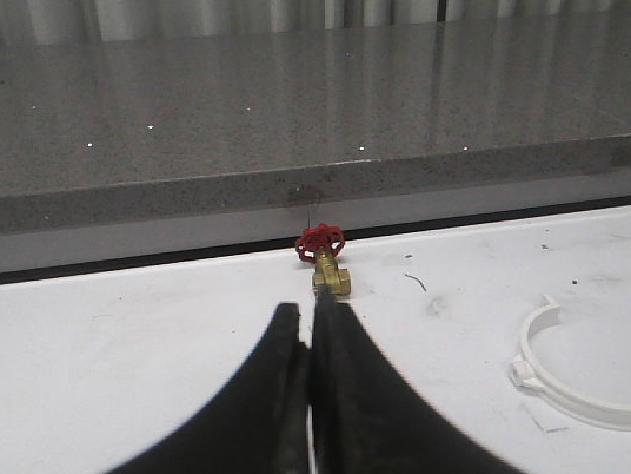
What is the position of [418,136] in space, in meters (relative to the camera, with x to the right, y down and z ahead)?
(0.116, -0.114, 0.647)

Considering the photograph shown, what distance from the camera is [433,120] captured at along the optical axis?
689mm

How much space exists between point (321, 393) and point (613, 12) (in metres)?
1.367

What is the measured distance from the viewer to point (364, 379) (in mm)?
90

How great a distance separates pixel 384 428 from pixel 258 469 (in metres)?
0.018

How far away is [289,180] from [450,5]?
795mm

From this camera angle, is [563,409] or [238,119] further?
[238,119]

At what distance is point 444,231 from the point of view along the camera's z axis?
65.5cm

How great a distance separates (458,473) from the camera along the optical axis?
0.066 meters

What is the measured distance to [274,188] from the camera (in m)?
0.593

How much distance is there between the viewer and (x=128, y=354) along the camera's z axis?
0.498 m

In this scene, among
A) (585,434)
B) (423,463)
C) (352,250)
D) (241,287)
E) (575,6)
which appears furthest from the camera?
(575,6)

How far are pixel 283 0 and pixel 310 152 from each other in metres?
0.627

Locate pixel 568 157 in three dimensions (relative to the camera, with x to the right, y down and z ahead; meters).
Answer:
(0.278, -0.088, 0.635)

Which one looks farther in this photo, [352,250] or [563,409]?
[352,250]

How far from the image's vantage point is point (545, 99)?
2.430 ft

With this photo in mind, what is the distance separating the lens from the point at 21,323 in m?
0.535

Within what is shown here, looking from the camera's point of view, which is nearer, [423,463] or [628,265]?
[423,463]

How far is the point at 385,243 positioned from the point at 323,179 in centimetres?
10.4

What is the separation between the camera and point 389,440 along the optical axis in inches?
2.87

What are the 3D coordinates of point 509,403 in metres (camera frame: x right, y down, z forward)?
(0.145, 0.124, 0.441)

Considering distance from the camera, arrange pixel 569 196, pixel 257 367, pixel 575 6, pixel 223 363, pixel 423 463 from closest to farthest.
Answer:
pixel 423 463, pixel 257 367, pixel 223 363, pixel 569 196, pixel 575 6

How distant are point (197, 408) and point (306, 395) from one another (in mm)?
359
